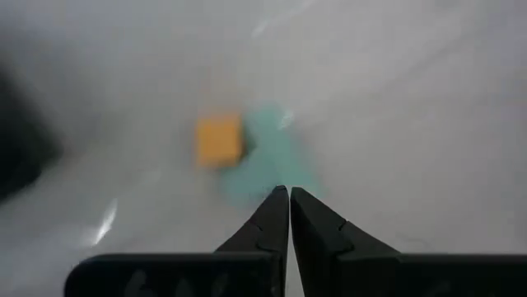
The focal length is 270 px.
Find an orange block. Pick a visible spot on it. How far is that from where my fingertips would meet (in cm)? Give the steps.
Where the fingertips would meet: pixel (290, 197), depth ≈ 11.0 cm
Orange block: pixel (218, 129), depth ≈ 19.5 cm
Forward = object depth - fingertip depth = 19.5 - 11.0 = 8.5 cm
Right of the fingertips ≈ -4.5 cm
Down from the fingertips ≈ -3.5 cm
Total distance = √(forward² + right² + down²) = √(8.5² + (-4.5)² + (-3.5)²) = 10.2 cm
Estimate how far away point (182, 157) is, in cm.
20.6
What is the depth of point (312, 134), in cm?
21.6
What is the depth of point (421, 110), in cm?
22.3
